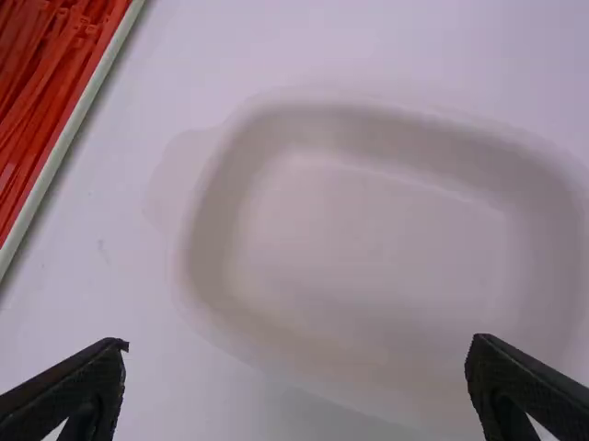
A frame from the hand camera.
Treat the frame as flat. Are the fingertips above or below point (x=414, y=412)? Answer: above
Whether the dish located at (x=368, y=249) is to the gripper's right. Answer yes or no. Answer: yes
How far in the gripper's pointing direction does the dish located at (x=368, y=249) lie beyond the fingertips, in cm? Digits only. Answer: 10.6
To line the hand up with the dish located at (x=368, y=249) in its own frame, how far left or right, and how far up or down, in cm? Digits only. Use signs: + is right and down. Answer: [4.0, 2.8]
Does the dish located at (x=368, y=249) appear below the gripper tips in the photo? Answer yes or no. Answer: no
